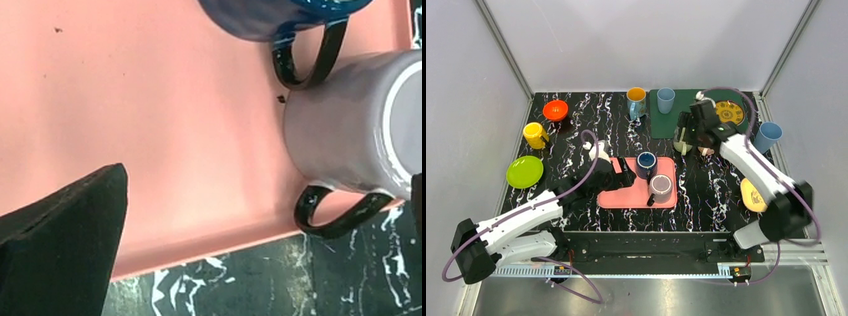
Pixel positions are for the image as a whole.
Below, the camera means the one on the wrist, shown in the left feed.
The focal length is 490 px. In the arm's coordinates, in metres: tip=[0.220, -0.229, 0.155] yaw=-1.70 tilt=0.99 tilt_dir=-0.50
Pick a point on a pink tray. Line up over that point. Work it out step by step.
Pink tray: at (41, 39)
Going straight down, the gripper lands at: (149, 156)
Gap right in the picture ≈ -0.056 m
Gap up in the picture ≈ 0.060 m
Picture right, in the arm's axes = (cos(yaw), sin(yaw)) = (cos(-1.70), sin(-1.70)) = (-0.129, -0.992)
Picture up, in the arm's axes = (-sin(yaw), cos(yaw)) = (0.992, -0.129)
Move = gap right × picture right + gap up × picture up = -0.056 × (-0.129, -0.992) + 0.060 × (0.992, -0.129) = (0.067, 0.048) m
New position = tip + move = (0.220, -0.229) + (0.067, 0.048) = (0.287, -0.181) m
Length of the move = √(0.067² + 0.048²) = 0.082 m
Lined up already (within 0.02 m)? 0.082 ≥ 0.02, so no
